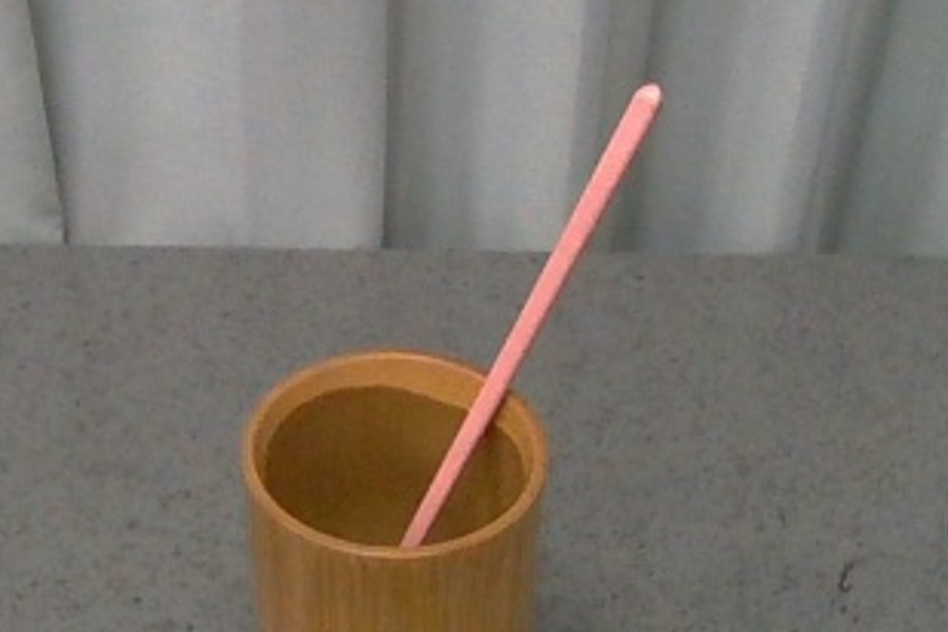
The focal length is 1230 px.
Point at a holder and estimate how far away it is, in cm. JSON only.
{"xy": [397, 596], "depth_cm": 30.6}
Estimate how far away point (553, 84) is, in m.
0.615
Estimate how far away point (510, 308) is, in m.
0.603
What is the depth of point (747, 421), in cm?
53.1
